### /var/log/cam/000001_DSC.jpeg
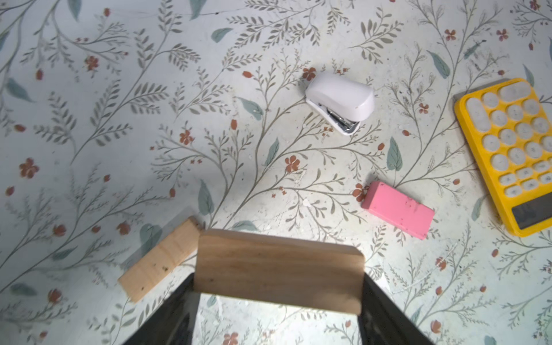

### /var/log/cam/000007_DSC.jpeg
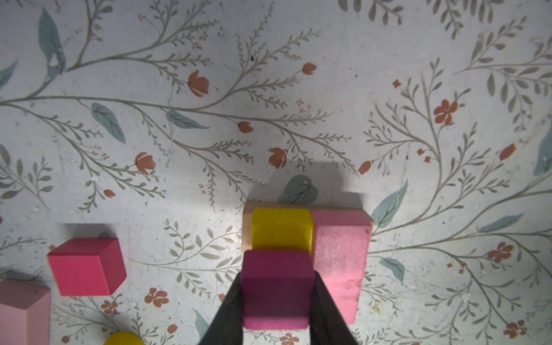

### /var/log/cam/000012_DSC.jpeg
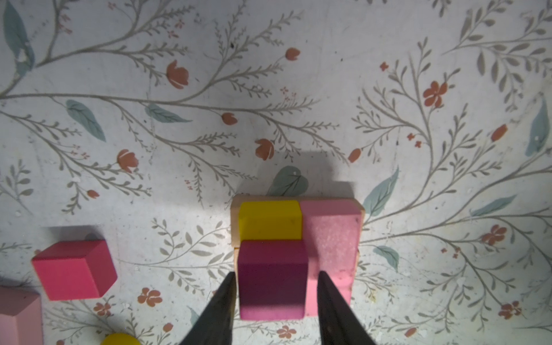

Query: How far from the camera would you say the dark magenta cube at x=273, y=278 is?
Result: Approx. 8.3 cm.
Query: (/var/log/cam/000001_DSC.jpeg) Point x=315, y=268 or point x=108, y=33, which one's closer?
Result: Point x=315, y=268.
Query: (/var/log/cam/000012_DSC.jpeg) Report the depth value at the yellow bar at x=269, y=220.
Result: Approx. 9.1 cm.
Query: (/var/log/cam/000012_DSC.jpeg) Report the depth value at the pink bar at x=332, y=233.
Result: Approx. 9.5 cm.
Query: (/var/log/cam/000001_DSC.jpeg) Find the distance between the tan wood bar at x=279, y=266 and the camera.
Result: Approx. 8.5 cm.
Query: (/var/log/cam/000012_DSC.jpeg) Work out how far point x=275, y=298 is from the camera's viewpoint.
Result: Approx. 8.5 cm.
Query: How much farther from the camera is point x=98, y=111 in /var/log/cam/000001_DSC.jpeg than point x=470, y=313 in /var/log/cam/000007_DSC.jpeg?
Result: 3.7 cm.
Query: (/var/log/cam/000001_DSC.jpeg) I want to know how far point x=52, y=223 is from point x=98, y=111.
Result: Approx. 10.4 cm.
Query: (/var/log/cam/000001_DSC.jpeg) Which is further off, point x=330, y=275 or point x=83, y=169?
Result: Point x=83, y=169.
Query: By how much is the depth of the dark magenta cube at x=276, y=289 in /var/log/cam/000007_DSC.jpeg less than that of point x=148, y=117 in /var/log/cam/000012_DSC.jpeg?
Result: 2.2 cm.
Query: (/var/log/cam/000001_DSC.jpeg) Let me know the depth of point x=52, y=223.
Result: Approx. 17.6 cm.
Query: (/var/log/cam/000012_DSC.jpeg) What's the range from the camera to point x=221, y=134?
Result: Approx. 10.7 cm.
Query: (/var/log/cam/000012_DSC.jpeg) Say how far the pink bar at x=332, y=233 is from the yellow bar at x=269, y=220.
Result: Approx. 3.1 cm.
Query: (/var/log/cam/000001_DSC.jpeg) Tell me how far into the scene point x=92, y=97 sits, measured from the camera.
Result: Approx. 18.6 cm.
